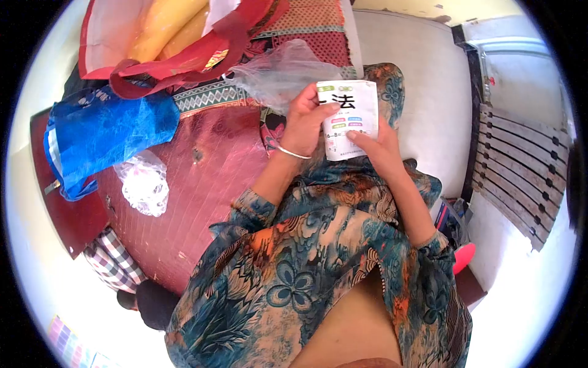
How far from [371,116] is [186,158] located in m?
0.49

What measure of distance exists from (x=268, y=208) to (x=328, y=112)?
0.18 meters

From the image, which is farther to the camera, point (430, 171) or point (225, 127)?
point (430, 171)

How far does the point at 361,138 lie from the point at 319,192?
11.3 cm

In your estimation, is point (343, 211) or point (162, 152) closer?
point (343, 211)

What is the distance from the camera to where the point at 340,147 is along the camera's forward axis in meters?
0.31

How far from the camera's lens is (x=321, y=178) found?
0.34 m

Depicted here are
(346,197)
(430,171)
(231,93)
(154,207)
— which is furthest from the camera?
(430,171)

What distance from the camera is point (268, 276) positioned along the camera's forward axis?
16.3 cm

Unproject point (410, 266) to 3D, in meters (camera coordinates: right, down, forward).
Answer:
(0.158, 0.107, 0.202)

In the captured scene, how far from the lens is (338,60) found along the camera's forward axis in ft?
1.16

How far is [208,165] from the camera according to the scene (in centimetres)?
48.7

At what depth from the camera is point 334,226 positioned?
225 mm

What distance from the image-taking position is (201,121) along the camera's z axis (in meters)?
0.43

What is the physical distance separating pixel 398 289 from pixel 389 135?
215mm

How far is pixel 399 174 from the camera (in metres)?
0.26

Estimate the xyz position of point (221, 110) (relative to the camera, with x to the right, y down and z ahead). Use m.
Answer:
(-0.183, -0.192, 0.420)

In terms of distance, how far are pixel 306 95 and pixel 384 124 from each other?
0.13 meters

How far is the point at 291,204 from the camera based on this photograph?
1.043ft

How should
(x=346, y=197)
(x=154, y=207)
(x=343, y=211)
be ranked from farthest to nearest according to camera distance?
(x=154, y=207)
(x=346, y=197)
(x=343, y=211)

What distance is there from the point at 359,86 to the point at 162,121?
1.514ft

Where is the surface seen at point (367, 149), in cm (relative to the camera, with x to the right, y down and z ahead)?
(11.6, -6.0, 28.0)
